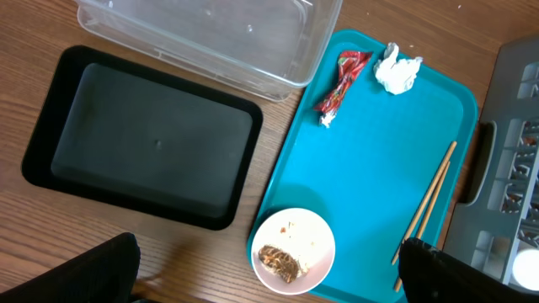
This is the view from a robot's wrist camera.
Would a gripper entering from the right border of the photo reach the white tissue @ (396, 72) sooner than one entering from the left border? Yes
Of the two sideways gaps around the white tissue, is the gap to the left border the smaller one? No
